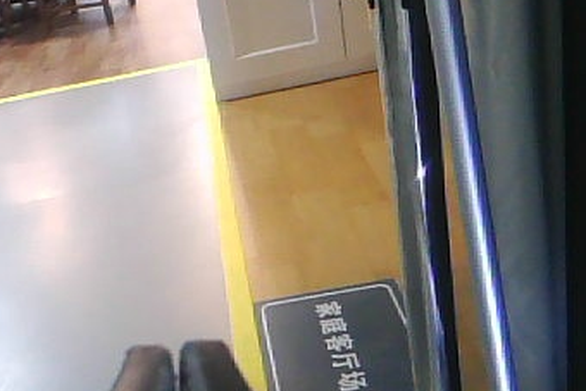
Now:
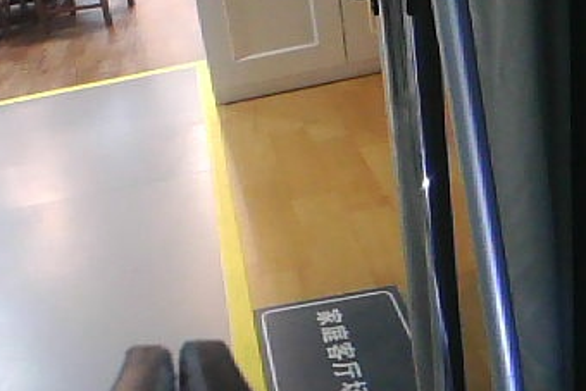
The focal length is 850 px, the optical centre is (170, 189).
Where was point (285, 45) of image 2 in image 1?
[284, 43]
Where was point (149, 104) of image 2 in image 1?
[150, 101]
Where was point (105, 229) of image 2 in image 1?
[107, 225]
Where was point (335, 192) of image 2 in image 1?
[334, 187]
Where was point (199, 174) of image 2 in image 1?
[199, 170]
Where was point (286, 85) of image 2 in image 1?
[286, 82]
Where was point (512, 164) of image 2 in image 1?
[506, 157]
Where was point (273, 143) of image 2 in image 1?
[272, 140]
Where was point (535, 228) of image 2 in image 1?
[528, 219]
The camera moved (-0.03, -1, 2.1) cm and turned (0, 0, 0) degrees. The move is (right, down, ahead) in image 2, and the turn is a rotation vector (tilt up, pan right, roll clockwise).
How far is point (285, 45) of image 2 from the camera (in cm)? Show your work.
Match in image 1: (284, 43)
Lens distortion: small
Corrected for the turn = (284, 43) rotated by (0, 0, 0) degrees = (284, 43)
Shift in y = 43 - 45 = -2 px, too small to triangulate
Depth ≈ 287.1 cm
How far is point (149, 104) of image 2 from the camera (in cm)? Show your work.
Match in image 1: (150, 101)
Lens distortion: small
Corrected for the turn = (150, 101) rotated by (0, 0, 0) degrees = (150, 101)
Shift in y = 101 - 104 = -3 px, too small to triangulate
Depth ≈ 292.7 cm
